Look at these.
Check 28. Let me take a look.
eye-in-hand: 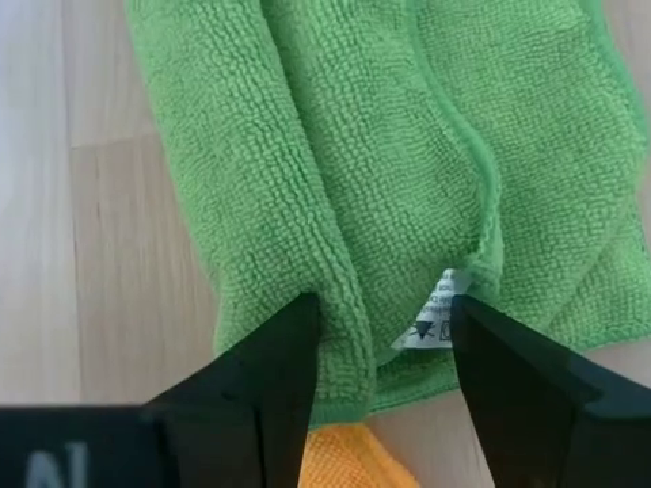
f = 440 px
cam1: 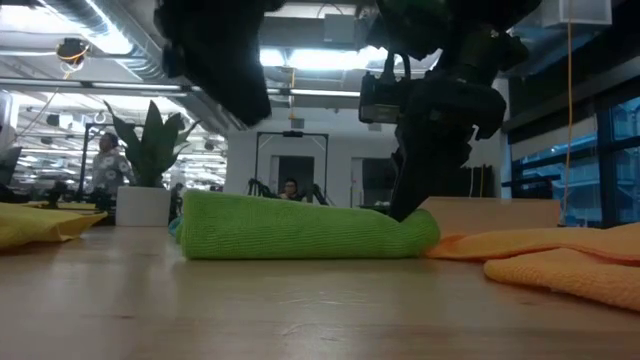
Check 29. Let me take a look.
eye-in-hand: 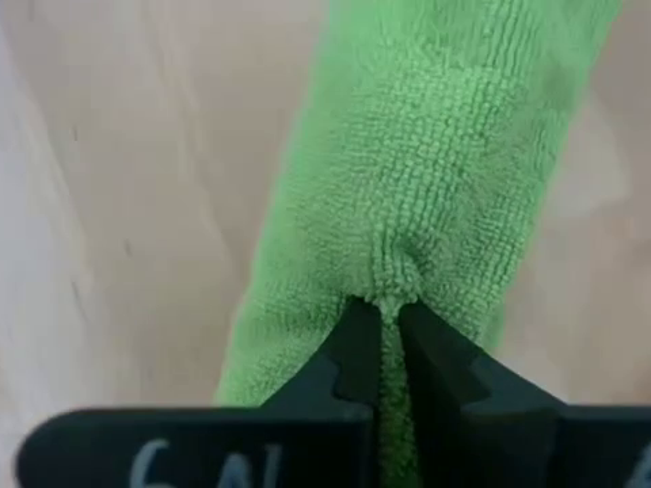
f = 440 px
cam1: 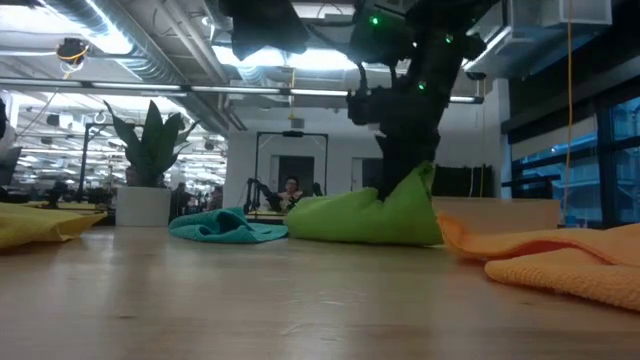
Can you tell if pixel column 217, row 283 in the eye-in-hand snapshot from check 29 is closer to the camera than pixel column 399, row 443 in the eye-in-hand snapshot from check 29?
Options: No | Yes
No
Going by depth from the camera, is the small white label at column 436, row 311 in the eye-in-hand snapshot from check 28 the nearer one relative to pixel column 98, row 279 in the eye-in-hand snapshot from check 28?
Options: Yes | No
Yes
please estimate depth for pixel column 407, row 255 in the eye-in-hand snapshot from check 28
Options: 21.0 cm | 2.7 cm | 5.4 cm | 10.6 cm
10.6 cm
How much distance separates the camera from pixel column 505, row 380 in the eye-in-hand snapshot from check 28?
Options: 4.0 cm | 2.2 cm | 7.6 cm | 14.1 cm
7.6 cm
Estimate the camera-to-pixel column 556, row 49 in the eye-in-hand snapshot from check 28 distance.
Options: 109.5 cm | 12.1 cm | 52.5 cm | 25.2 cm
12.1 cm
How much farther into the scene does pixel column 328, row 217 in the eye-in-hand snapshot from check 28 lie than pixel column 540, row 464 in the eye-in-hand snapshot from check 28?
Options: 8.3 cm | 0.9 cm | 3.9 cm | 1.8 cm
3.9 cm
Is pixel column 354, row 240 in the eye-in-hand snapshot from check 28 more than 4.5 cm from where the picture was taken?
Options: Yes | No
Yes
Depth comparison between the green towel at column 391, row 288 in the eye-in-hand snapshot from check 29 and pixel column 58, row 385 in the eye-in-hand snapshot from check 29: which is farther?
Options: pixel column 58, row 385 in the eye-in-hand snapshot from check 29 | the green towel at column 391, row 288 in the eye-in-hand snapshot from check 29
pixel column 58, row 385 in the eye-in-hand snapshot from check 29
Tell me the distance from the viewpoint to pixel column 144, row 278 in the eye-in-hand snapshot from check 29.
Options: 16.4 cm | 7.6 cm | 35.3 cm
16.4 cm
